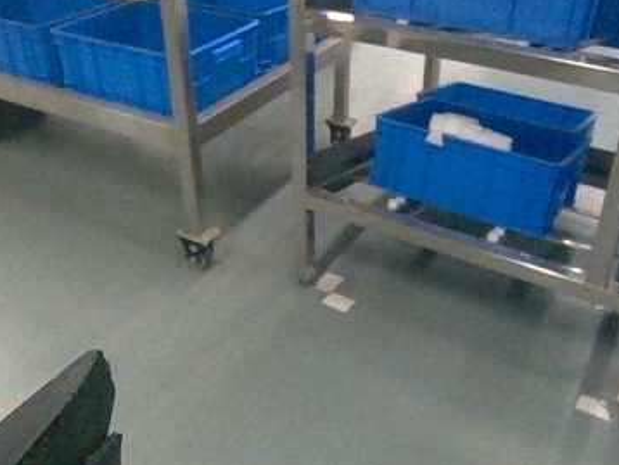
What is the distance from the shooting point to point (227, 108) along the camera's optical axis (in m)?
1.676

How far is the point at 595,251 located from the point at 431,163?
1.309 ft

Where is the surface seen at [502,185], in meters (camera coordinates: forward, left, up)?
(1.421, -0.396, 0.096)

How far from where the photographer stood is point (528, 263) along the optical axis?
1.341 m

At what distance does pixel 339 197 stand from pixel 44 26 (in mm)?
857

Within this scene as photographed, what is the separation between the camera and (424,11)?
126.9 centimetres

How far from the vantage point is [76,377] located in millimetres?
94

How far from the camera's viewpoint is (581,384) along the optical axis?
142.7cm

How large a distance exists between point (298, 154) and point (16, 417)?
4.751ft

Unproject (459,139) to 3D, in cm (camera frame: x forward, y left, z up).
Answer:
(143.6, -31.1, 19.4)

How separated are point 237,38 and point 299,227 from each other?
0.487 meters

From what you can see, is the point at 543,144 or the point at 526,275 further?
the point at 543,144

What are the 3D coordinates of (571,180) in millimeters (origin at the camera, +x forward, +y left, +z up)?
(1481, -565, 112)

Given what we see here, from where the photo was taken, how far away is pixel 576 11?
1126 millimetres

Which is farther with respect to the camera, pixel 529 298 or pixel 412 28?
pixel 529 298

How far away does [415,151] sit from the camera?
1.499 metres

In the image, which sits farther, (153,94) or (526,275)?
(153,94)

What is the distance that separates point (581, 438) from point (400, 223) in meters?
0.543

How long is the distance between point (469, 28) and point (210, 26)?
85.6cm

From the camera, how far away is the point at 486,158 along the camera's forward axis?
1.417 m

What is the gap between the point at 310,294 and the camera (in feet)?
5.545
